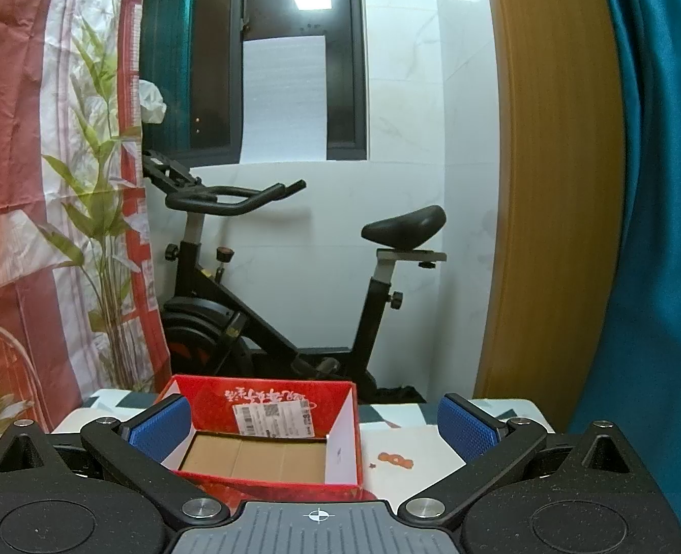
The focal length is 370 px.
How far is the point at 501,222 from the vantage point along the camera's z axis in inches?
29.50

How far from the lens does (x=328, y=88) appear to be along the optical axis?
1.353 meters

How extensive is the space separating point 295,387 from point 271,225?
2.829 feet

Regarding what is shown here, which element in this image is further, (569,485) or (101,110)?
(101,110)

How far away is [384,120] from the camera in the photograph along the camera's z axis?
123.8 centimetres

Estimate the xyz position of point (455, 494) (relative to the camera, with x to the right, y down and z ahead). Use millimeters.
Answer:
(22, 39, 59)

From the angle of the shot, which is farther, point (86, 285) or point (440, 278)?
point (440, 278)

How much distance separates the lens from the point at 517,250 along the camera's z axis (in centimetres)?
72.6

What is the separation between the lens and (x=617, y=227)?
2.292 feet

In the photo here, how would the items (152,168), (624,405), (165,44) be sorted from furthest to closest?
(165,44)
(152,168)
(624,405)

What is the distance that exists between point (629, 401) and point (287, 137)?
4.456ft

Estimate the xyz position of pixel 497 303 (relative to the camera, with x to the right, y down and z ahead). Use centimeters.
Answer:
(34.3, 5.3, 78.0)

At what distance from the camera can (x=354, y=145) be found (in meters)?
1.396

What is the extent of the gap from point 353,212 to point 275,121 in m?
0.483

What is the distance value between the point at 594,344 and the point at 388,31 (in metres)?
1.183

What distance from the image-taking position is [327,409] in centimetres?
58.8

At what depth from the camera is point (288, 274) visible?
1.380m

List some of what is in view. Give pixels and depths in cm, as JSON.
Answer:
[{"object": "white patterned cloth", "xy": [414, 440], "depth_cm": 62.5}, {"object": "red cardboard box", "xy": [275, 399], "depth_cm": 58.4}, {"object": "black exercise bike", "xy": [249, 317], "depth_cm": 113.8}]
